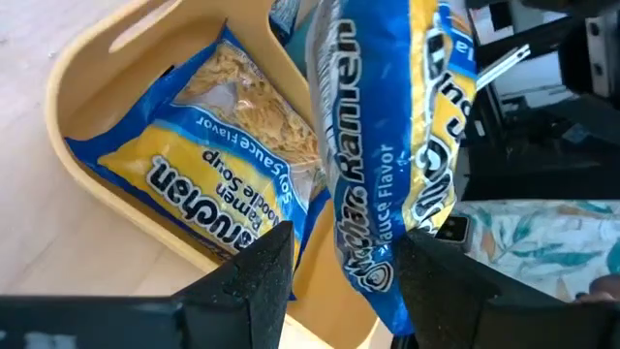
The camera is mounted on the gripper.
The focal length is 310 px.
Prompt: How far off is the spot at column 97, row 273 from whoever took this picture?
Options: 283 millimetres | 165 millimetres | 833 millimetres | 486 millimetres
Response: 165 millimetres

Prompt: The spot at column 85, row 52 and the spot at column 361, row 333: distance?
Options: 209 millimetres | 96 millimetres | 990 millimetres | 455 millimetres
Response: 209 millimetres

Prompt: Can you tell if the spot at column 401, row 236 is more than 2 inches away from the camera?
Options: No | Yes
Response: Yes

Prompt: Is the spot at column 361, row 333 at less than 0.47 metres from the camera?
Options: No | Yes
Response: Yes

